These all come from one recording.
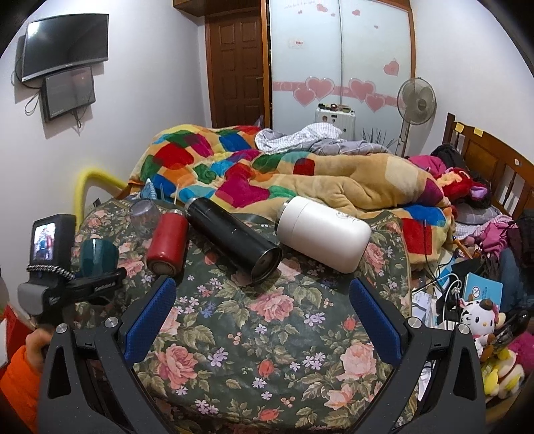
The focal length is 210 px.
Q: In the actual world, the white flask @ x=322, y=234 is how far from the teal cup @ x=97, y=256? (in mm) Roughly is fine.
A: 329 millimetres
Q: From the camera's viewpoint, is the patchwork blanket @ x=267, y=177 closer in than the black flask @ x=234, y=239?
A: no
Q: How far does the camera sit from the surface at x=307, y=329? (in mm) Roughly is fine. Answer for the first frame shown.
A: 240 millimetres
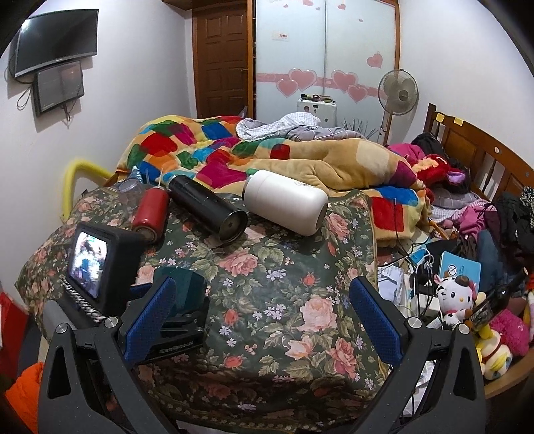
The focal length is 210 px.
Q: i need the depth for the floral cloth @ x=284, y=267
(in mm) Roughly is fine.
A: 314 millimetres
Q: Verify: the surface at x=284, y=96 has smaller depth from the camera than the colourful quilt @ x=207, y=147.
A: no
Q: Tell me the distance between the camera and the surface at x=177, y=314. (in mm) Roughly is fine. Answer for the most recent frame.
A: 194 millimetres
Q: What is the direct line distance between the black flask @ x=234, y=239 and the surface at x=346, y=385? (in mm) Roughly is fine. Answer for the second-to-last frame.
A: 253 millimetres
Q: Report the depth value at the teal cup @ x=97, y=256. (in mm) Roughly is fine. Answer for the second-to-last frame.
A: 229 millimetres
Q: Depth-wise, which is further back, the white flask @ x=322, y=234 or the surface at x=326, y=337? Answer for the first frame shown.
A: the white flask @ x=322, y=234
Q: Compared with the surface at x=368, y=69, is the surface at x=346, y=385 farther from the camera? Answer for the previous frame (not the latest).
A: no
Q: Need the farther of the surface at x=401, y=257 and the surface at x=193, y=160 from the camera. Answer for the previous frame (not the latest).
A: the surface at x=193, y=160
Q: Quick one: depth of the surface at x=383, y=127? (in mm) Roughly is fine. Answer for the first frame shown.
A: 1708 millimetres
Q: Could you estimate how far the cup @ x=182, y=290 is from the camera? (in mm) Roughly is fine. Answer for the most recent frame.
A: 219 millimetres
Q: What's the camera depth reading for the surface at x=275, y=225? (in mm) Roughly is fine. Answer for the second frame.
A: 381 millimetres
